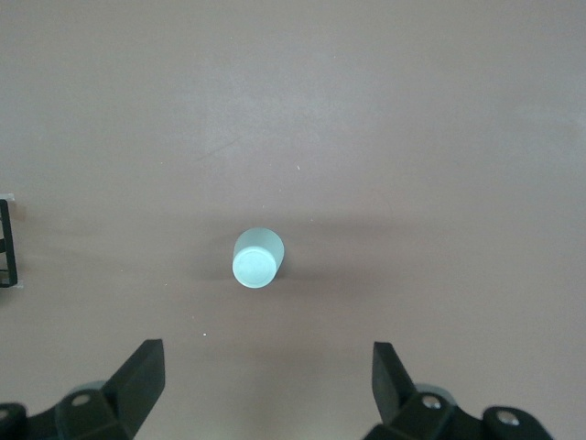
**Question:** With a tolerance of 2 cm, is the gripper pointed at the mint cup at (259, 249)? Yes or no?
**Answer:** No.

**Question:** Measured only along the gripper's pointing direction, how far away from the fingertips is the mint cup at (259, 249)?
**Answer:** Still 285 mm.

